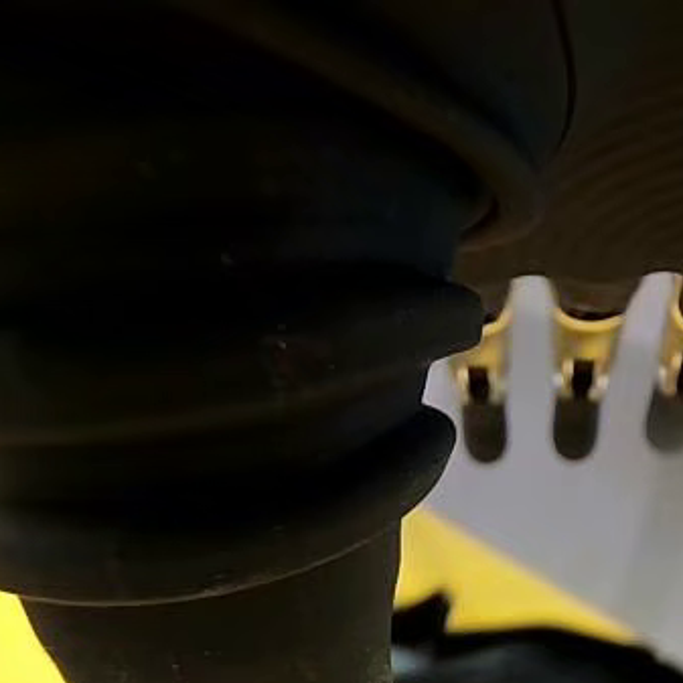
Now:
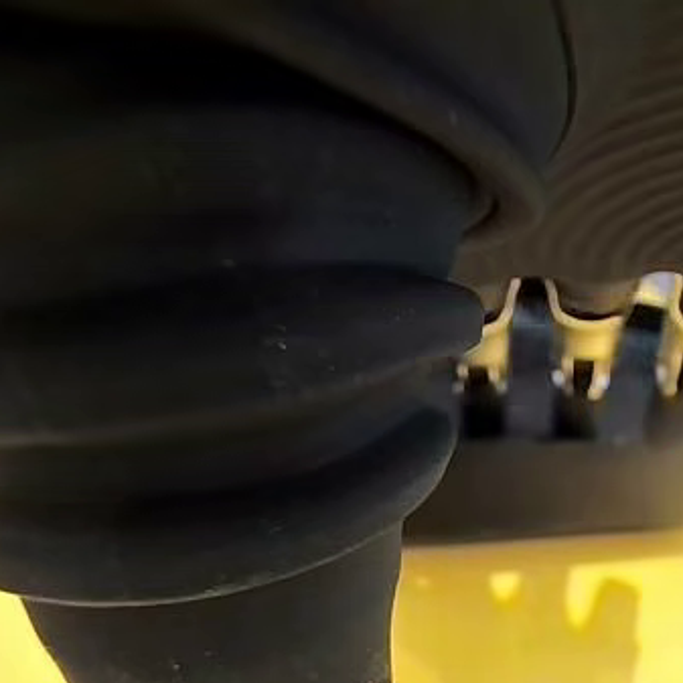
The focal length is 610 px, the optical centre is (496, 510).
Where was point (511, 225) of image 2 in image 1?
on the gripper
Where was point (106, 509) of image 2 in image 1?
on the gripper
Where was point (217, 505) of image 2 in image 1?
on the gripper
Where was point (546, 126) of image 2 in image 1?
on the gripper
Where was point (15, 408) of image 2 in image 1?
on the gripper
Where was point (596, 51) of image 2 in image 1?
on the gripper
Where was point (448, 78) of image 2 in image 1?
on the gripper
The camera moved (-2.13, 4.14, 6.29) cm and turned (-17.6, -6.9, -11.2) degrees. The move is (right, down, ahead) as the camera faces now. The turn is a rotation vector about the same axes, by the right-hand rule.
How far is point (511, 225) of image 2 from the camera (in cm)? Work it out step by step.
Match in image 1: it moves with the camera, so can't triangulate
Depth ≈ 7.4 cm
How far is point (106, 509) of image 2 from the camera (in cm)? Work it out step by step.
Match in image 1: it moves with the camera, so can't triangulate
Depth ≈ 5.0 cm
